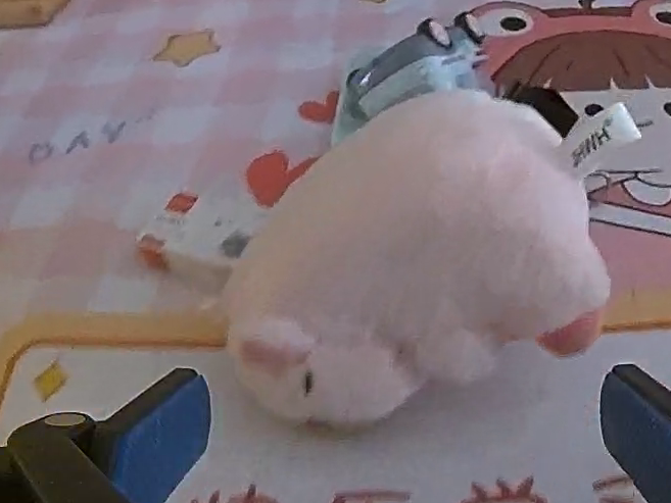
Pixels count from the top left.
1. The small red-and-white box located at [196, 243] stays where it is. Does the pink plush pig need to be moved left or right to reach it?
left
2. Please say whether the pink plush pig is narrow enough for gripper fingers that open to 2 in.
no
